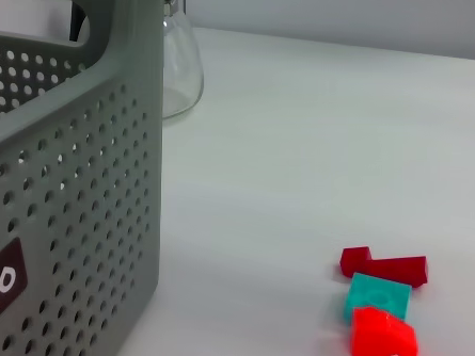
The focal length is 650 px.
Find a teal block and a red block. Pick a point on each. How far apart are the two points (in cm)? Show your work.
Teal block: at (390, 295), depth ≈ 35.7 cm
Red block: at (380, 337), depth ≈ 32.6 cm
Gap across the image ≈ 1.9 cm
Depth gap = 35.7 - 32.6 = 3.1 cm
Straight-line distance = sqrt(gap across the image^2 + depth gap^2) = sqrt(1.9^2 + 3.1^2) = 3.6 cm
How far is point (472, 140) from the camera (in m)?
0.563
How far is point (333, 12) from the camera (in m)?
0.837
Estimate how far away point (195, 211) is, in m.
0.455
